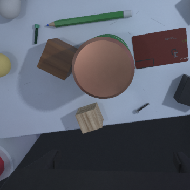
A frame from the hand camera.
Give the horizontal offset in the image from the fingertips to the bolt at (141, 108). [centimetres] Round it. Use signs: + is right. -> 4
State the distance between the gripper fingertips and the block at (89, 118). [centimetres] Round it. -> 19
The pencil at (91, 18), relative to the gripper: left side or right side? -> left
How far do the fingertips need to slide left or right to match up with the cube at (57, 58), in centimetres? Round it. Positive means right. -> -9
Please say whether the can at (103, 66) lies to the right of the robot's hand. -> No
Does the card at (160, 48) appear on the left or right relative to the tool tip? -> right
